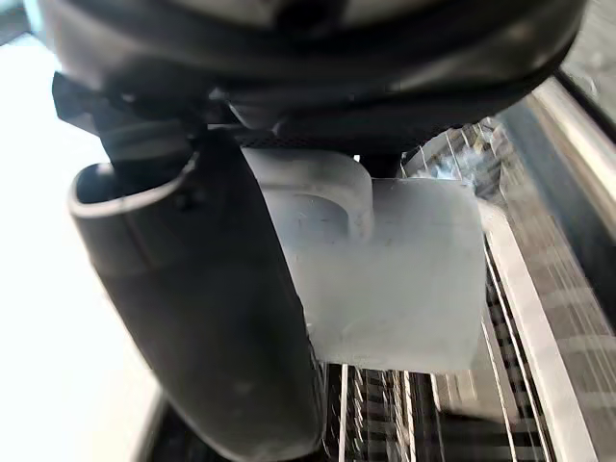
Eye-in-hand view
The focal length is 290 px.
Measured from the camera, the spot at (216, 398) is 0.061 meters away.
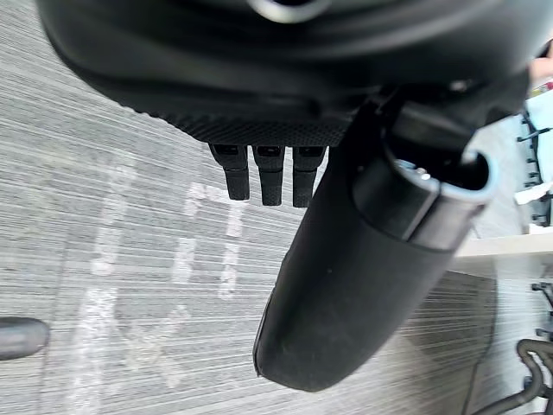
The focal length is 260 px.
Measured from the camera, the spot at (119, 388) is 0.507 meters away.
